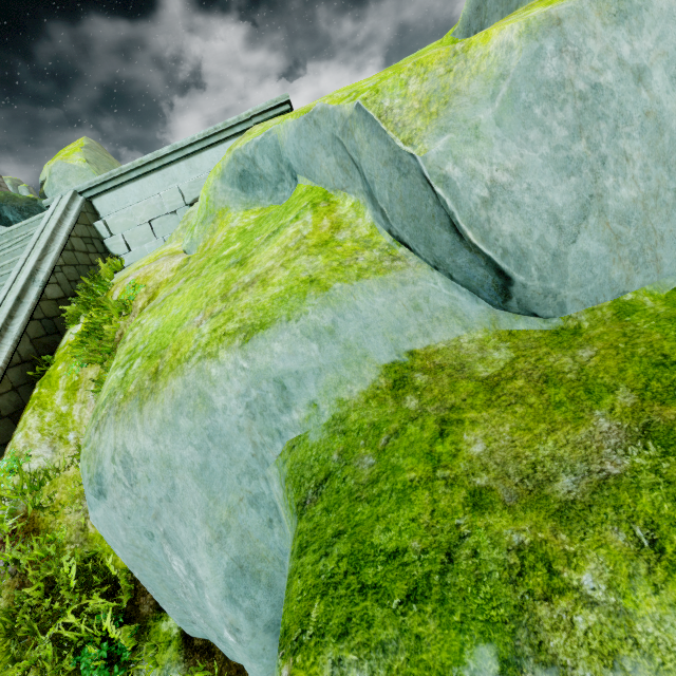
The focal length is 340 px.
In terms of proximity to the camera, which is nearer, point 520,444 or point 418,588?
point 418,588

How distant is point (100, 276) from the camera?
5.50 meters

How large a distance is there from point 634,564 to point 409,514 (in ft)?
2.67

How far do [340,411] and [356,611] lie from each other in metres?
1.01

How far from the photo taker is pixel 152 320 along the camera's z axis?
3.74 metres

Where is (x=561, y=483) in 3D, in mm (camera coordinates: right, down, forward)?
(953, 619, 1441)

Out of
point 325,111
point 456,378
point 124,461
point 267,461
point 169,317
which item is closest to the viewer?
point 456,378

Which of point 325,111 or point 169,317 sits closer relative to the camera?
point 325,111

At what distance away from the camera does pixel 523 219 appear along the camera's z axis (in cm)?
195

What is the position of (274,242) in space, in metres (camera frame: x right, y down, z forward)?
(-0.62, -0.93, 3.27)

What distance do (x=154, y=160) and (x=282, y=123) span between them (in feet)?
17.4

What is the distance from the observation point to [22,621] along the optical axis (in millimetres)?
3324

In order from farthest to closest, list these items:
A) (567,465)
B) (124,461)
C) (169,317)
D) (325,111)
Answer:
(169,317) → (325,111) → (124,461) → (567,465)

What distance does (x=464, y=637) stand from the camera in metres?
1.24

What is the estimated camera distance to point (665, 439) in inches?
54.7

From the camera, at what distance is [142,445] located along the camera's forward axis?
8.27ft

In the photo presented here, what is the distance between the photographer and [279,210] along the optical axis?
4.03 metres

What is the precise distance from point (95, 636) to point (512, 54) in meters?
5.83

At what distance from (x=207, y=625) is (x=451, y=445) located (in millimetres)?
2751

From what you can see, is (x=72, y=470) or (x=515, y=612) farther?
(x=72, y=470)

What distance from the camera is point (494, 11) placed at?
439 centimetres

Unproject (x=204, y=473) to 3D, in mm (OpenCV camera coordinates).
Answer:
(-952, 967, 2408)

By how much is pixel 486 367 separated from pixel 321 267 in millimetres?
1351
